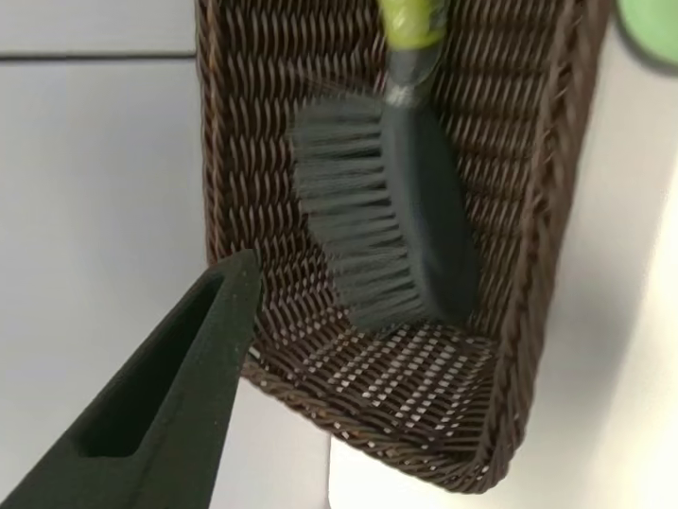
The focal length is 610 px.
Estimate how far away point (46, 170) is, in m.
0.268
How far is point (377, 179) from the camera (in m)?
0.284
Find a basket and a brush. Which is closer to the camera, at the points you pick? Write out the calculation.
Basket: pixel (410, 401), depth ≈ 33.2 cm
Brush: pixel (391, 220), depth ≈ 29.6 cm
Compare the depths: 29.6 < 33.2
Closer: brush
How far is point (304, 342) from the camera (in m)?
0.371
